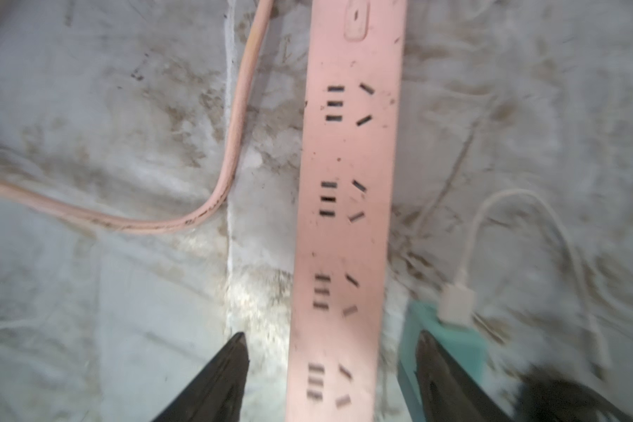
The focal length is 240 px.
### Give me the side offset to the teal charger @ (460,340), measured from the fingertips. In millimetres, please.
57 to the right

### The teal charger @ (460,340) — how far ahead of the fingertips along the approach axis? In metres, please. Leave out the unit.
0.008

